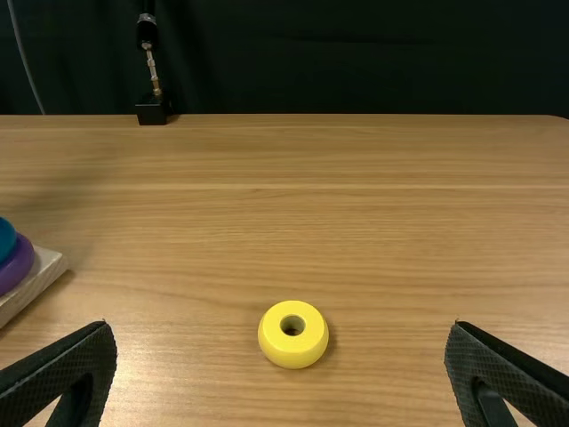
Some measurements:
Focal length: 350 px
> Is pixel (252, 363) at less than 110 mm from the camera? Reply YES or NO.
NO
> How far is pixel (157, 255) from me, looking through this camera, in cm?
32.6 cm
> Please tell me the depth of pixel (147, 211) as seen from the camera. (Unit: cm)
38.2 cm
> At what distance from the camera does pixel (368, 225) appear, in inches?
14.0 in
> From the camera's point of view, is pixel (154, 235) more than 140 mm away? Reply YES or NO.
YES
